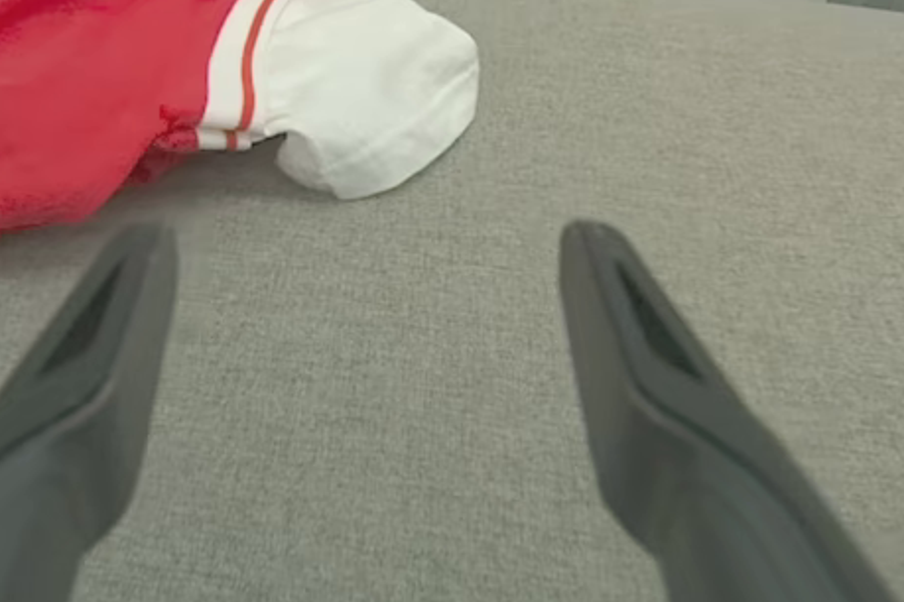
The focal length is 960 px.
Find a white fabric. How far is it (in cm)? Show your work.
Position in the image: (341, 75)
Edges: (217, 36), (463, 130)
Size in pixels = √((463 − 217)² + (130 − 36)²) = 263 px
Physical size ≈ 9.2 cm
Distance = focal length × physical size ÷ size in pixels = 960 × 9.2 ÷ 263 = 33.6 cm
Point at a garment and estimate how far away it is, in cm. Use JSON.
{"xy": [16, 56], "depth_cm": 29.6}
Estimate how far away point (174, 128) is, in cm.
28.6
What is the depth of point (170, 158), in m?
0.306
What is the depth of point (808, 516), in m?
0.069
